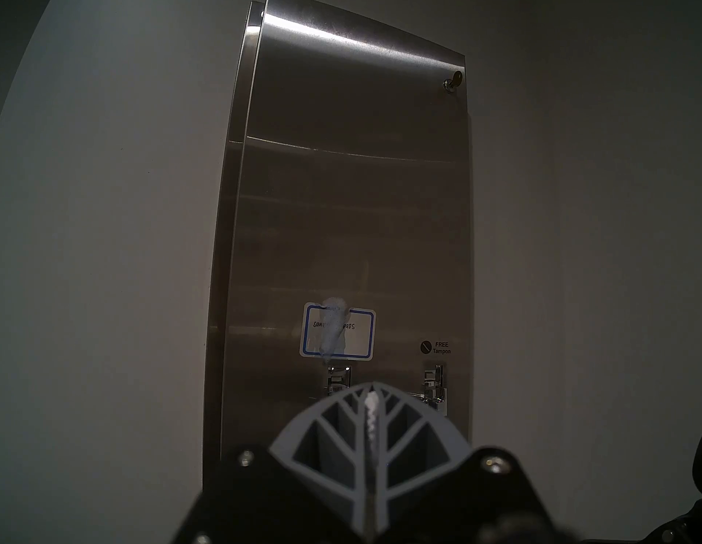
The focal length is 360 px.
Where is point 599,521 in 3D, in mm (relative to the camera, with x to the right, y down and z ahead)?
(435, 437, 502)

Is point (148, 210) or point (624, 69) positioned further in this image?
point (624, 69)

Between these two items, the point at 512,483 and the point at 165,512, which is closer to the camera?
the point at 512,483

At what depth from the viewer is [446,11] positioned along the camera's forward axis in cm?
61.3

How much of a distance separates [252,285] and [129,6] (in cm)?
43.7

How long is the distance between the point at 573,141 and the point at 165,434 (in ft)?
2.627

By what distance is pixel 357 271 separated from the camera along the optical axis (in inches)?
16.44

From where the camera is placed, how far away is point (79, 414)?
34.6 cm

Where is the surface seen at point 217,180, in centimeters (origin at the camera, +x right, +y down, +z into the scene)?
(-16.3, -11.2, 43.4)

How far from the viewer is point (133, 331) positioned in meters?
0.380

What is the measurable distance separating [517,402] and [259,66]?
609 millimetres

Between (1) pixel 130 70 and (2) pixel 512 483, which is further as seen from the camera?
(1) pixel 130 70

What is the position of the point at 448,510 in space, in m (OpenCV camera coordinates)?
(0.018, 0.045, 0.061)

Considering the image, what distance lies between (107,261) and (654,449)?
815 millimetres

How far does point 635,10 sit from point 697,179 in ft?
1.155

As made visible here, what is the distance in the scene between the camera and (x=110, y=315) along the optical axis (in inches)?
14.75

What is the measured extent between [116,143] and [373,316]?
0.370m

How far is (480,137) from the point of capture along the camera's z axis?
1.936 feet

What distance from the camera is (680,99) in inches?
17.87

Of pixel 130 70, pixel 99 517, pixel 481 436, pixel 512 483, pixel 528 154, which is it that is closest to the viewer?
pixel 512 483

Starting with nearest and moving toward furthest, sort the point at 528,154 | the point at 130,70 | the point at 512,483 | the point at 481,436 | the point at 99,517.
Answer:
1. the point at 512,483
2. the point at 99,517
3. the point at 130,70
4. the point at 481,436
5. the point at 528,154

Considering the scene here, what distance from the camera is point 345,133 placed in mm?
438

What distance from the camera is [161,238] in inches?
15.91
